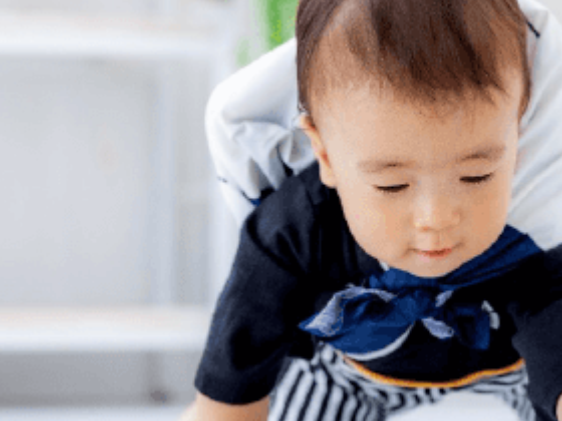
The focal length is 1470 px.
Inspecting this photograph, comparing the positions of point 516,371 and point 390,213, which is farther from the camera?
point 516,371

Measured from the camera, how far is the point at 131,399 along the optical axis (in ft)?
8.06

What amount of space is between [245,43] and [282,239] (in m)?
1.23

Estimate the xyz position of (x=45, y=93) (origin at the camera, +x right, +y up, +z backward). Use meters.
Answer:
(-0.39, 0.20, -2.48)

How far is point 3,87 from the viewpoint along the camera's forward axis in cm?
247

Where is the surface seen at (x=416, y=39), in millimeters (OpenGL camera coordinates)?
(81, 103, -873)

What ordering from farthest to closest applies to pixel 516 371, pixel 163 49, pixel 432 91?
pixel 163 49 > pixel 516 371 > pixel 432 91

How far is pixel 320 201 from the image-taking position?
1.04m

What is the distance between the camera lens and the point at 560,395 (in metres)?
0.99

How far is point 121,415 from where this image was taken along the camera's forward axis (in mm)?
2076

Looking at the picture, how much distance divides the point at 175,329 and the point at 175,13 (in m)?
0.61

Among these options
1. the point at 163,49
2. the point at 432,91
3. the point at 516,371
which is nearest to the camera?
the point at 432,91

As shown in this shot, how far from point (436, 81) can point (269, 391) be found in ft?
1.03

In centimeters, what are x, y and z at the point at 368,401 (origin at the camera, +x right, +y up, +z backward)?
(7, -16, -123)

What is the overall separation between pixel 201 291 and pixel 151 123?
296 mm

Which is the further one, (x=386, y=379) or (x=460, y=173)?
(x=386, y=379)

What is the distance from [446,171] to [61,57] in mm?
1643

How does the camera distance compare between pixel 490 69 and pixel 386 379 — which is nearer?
pixel 490 69

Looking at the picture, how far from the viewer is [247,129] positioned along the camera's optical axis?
1.09 metres

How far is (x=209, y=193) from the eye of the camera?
2.34 meters

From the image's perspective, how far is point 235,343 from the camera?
1.06 m

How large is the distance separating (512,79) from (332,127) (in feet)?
0.39

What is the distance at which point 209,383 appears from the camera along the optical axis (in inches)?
42.1
